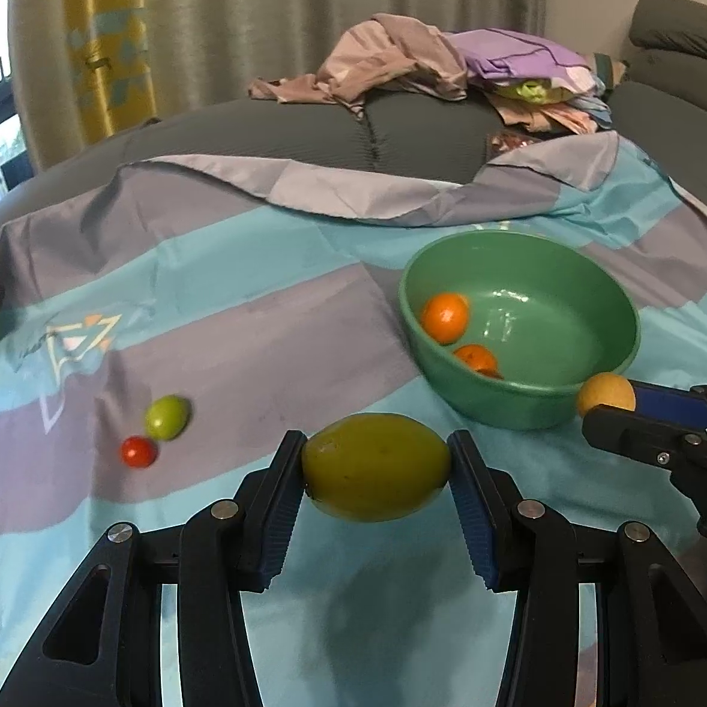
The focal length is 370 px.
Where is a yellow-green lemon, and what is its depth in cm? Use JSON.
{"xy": [376, 466], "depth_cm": 9.6}
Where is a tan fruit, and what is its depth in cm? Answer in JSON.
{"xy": [605, 394], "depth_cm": 13.3}
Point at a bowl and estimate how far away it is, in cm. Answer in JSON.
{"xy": [617, 304], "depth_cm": 28.1}
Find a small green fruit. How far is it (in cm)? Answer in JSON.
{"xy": [166, 418], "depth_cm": 26.0}
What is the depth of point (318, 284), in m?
0.37
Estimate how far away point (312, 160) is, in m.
0.53
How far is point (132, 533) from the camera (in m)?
0.06
